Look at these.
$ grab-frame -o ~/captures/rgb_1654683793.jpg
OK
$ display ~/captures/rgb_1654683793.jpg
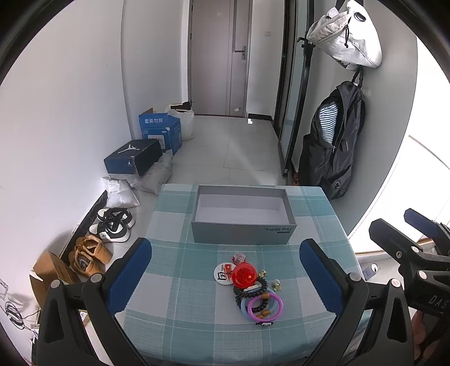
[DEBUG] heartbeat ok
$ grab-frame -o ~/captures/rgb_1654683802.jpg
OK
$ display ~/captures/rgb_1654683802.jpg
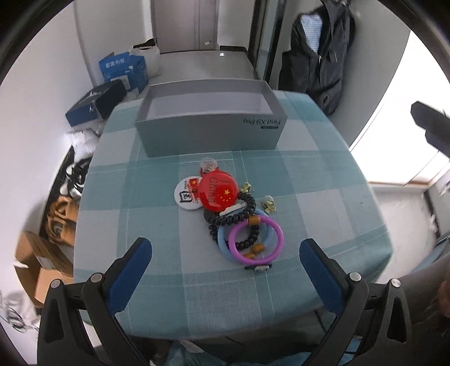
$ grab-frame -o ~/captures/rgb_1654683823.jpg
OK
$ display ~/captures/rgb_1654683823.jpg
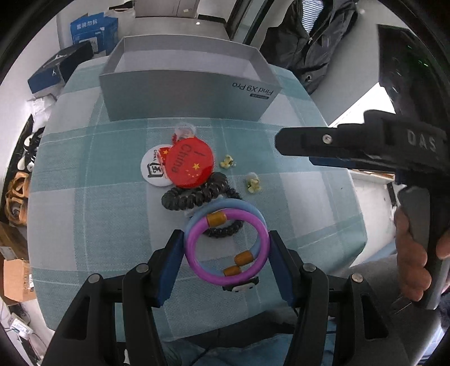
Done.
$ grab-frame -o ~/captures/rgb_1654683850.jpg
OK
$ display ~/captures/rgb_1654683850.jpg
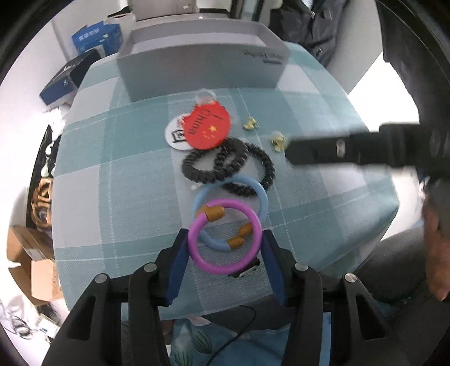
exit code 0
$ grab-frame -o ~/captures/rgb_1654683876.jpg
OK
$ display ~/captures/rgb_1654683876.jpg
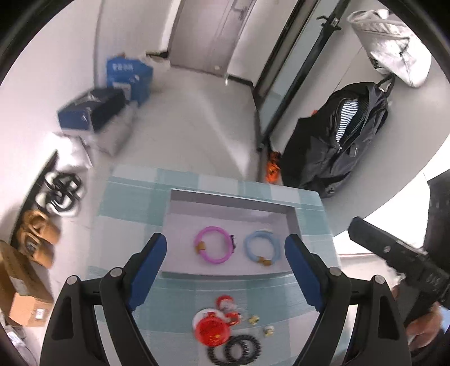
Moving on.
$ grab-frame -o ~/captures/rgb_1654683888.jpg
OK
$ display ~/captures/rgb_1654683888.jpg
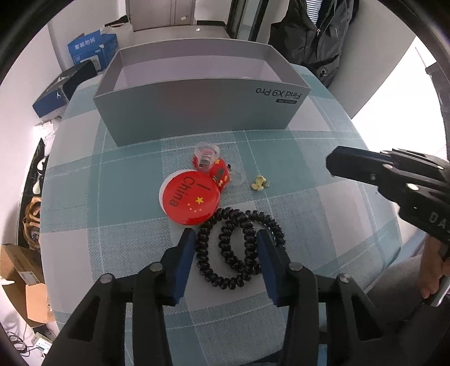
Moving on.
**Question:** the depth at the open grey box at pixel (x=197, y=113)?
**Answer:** 13.1 cm.

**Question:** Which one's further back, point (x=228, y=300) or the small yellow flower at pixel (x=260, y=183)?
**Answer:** The small yellow flower at pixel (x=260, y=183).

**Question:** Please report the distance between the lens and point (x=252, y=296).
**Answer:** 11.4 cm.

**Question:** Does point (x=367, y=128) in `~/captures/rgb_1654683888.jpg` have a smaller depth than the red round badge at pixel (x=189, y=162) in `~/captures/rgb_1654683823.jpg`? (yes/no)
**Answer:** No.

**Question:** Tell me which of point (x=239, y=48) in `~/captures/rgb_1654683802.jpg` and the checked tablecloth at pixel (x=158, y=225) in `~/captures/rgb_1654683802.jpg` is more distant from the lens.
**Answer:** Point (x=239, y=48) in `~/captures/rgb_1654683802.jpg`.

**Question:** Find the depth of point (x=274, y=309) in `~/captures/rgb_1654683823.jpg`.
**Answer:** 13.7 cm.

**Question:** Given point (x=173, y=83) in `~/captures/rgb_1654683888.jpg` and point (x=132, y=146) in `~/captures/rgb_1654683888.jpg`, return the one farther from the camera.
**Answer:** Point (x=132, y=146) in `~/captures/rgb_1654683888.jpg`.

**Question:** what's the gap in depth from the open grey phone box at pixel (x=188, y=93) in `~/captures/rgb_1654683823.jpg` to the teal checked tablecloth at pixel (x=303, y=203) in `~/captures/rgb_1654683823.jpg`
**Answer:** 4.4 cm.

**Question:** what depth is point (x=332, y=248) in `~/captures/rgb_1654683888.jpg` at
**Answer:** 13.7 cm.

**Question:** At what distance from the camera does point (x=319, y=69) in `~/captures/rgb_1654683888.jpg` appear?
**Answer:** 31.3 cm.

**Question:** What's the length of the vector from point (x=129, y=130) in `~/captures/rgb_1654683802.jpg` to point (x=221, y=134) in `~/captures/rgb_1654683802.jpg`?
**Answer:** 16.1 cm.

